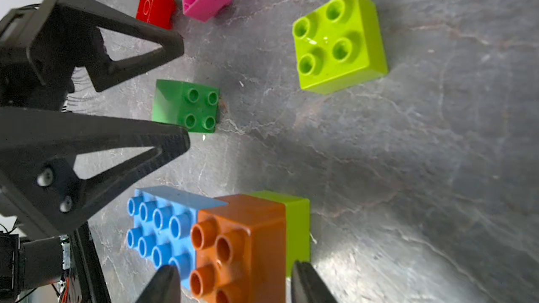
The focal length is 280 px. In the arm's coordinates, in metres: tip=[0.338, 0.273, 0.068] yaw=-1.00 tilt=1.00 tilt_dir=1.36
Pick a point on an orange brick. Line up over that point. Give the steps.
Orange brick: at (240, 257)
Where the gripper would land: (250, 272)
Gap right in the picture ≈ -0.003 m
Gap up in the picture ≈ 0.004 m
Picture right, in the arm's axes = (cos(yaw), sin(yaw)) = (cos(-1.00), sin(-1.00)) = (0.540, -0.841)
Picture up, in the arm's axes = (-sin(yaw), cos(yaw)) = (0.841, 0.540)
Move = gap right × picture right + gap up × picture up = -0.003 × (0.540, -0.841) + 0.004 × (0.841, 0.540) = (0.002, 0.005) m
Target = tip + move = (0.338, 0.273) + (0.002, 0.005) = (0.340, 0.278) m
Length of the move = √(0.002² + 0.005²) = 0.005 m
Lined up to begin with (within 0.02 m)? 0.005 < 0.02, so yes
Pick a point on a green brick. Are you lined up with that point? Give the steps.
Green brick: at (187, 106)
Where the gripper would land: (250, 272)
Gap right in the picture ≈ -0.086 m
Gap up in the picture ≈ 0.071 m
Picture right, in the arm's axes = (cos(yaw), sin(yaw)) = (cos(-1.00), sin(-1.00)) = (0.540, -0.841)
Picture up, in the arm's axes = (-sin(yaw), cos(yaw)) = (0.841, 0.540)
Move = gap right × picture right + gap up × picture up = -0.086 × (0.540, -0.841) + 0.071 × (0.841, 0.540) = (0.013, 0.111) m
Target = tip + move = (0.338, 0.273) + (0.013, 0.111) = (0.351, 0.384) m
Length of the move = √(0.013² + 0.111²) = 0.112 m
Lined up (within 0.02 m)? 0.112 ≥ 0.02, so no
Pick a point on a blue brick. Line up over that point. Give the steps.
Blue brick: at (157, 232)
Where the gripper would land: (250, 272)
Gap right in the picture ≈ -0.058 m
Gap up in the picture ≈ 0.004 m
Picture right, in the arm's axes = (cos(yaw), sin(yaw)) = (cos(-1.00), sin(-1.00)) = (0.540, -0.841)
Picture up, in the arm's axes = (-sin(yaw), cos(yaw)) = (0.841, 0.540)
Move = gap right × picture right + gap up × picture up = -0.058 × (0.540, -0.841) + 0.004 × (0.841, 0.540) = (-0.028, 0.051) m
Target = tip + move = (0.338, 0.273) + (-0.028, 0.051) = (0.310, 0.324) m
Length of the move = √((-0.028)² + 0.051²) = 0.058 m
Lined up to begin with (within 0.02 m)? 0.058 ≥ 0.02, so no
